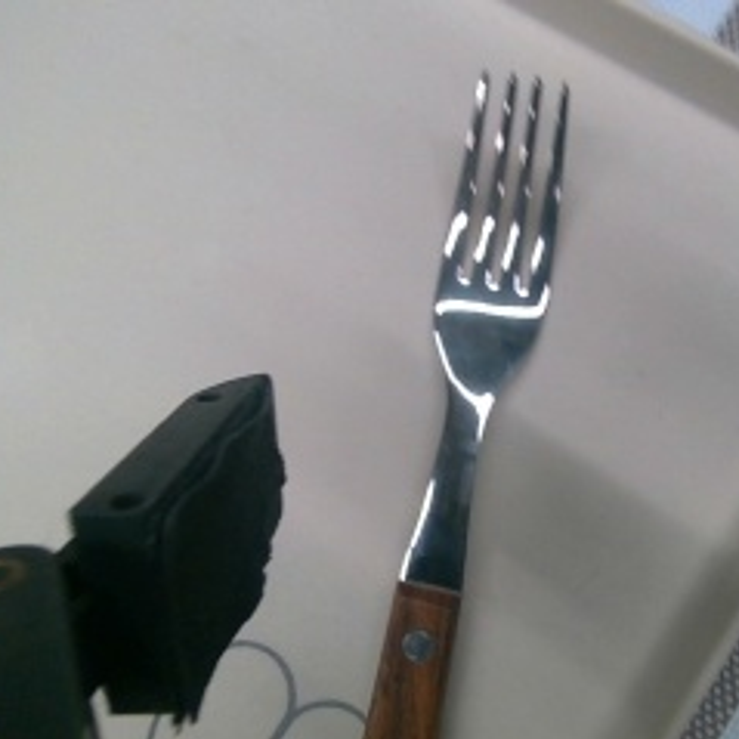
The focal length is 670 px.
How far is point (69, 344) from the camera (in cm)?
15.9
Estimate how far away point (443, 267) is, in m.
0.156
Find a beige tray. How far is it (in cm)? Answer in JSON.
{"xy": [128, 187], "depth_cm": 16.5}
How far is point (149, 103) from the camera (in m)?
0.168
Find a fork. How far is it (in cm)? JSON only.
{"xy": [493, 282], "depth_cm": 15.4}
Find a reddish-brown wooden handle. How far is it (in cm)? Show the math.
Position in the image: (406, 703)
Edge pixels: (381, 660), (445, 672)
Span in pixels = √((445 - 381)² + (672 - 660)²) = 65 px
Actual span ≈ 1.3 cm
Distance from the camera = focal length · actual span / span in pixels = 670 · 1.3 / 65 = 13.4 cm
